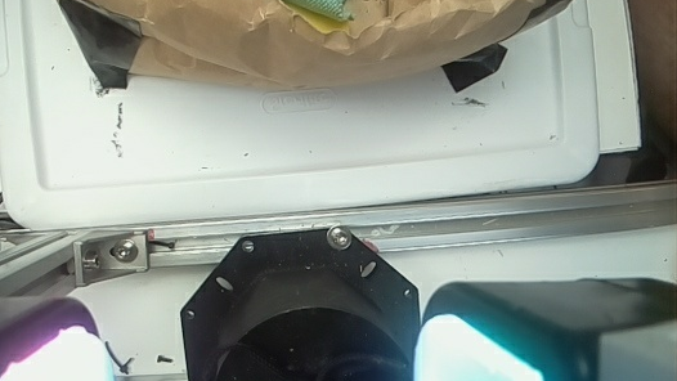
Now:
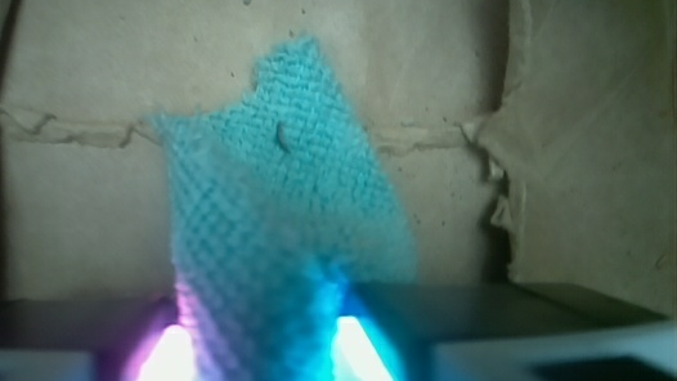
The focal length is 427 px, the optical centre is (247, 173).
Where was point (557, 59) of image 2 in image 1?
out of view
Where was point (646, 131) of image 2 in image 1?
out of view
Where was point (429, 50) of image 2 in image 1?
out of view
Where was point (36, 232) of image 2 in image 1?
out of view
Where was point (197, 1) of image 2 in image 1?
out of view
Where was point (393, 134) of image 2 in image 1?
out of view
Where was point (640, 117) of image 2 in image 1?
out of view
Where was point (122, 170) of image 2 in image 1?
out of view
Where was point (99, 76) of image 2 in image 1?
out of view
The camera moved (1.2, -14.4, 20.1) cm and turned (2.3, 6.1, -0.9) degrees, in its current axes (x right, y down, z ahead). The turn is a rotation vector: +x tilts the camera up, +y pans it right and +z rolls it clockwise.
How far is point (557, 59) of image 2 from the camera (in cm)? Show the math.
Match in image 1: out of view, so can't triangulate
Estimated depth ~ 8.7 cm
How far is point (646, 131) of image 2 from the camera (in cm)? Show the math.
Match in image 1: out of view, so can't triangulate
Estimated depth ~ 9.2 cm
